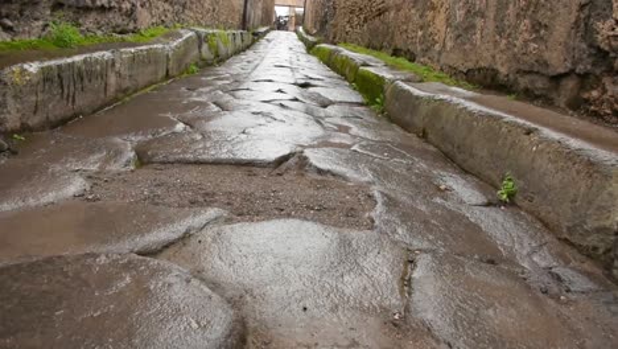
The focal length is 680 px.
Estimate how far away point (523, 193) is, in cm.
249.5
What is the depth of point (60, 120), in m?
2.922
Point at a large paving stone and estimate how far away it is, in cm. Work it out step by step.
Location: (214, 150)
Edges: (136, 148), (295, 151)
Apparent span = sqrt((295 - 136)^2 + (151 - 148)^2) = 159 px
Real span ≈ 65.0 cm
Distance from the camera = focal length * real span / apparent span = 680 * 65.0 / 159 = 278.0 cm
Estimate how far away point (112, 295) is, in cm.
187.4
